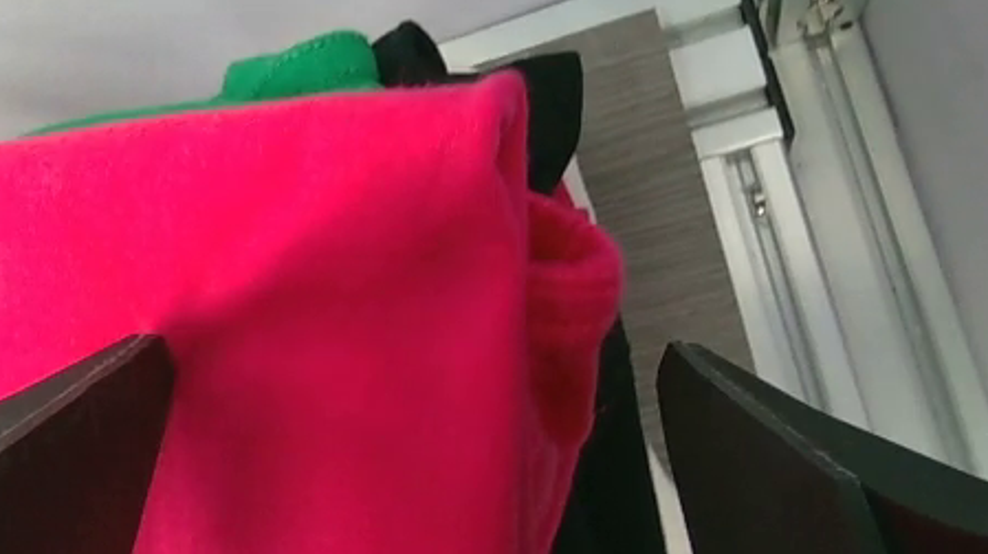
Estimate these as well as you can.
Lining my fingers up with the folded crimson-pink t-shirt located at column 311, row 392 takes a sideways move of 0.015 meters to the left.
